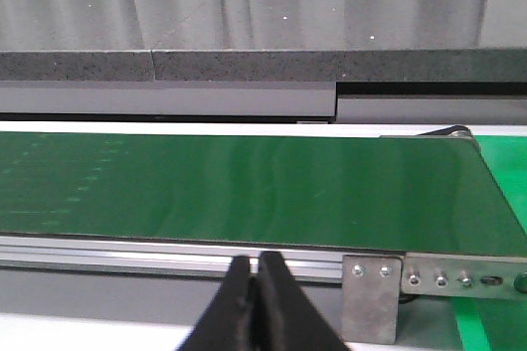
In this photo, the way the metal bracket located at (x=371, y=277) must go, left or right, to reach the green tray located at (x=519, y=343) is right.
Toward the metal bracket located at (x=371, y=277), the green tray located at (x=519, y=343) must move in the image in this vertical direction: up.
